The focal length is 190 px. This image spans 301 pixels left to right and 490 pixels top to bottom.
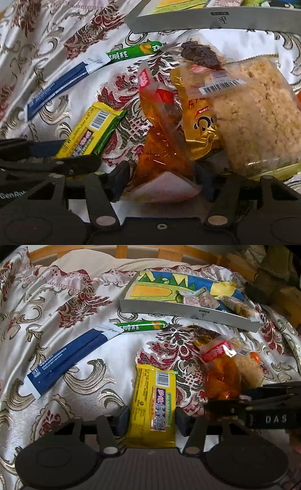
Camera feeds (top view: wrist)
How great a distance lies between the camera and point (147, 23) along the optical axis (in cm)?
28.2

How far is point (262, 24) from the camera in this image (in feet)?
0.558

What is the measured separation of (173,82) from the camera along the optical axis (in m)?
0.192

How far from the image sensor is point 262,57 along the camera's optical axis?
0.150 m

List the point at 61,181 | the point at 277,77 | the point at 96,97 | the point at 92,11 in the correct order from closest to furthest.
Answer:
the point at 61,181
the point at 277,77
the point at 96,97
the point at 92,11

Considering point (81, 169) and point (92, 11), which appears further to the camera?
point (92, 11)

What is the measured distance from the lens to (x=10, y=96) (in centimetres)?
32.4

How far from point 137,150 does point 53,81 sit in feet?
0.748

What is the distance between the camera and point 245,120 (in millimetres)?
129

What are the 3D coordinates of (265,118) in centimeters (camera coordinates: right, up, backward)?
(8.6, 0.3, -12.3)

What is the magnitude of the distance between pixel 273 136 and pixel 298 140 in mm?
21

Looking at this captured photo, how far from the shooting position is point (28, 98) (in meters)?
0.294

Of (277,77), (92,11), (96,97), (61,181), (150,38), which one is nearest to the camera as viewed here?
(61,181)

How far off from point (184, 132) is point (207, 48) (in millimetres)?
91

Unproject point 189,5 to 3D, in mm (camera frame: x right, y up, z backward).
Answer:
(67, 210, -291)

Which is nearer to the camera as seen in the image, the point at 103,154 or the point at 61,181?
the point at 61,181

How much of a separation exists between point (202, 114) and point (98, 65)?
0.188 meters

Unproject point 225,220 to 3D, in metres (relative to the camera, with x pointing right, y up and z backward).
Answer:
(0.025, -0.033, -0.055)

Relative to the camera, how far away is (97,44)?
0.330 m

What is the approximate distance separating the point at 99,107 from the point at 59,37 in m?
0.282

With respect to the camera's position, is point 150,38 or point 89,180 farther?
point 150,38

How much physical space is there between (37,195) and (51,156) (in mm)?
152

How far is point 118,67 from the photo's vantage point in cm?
24.9
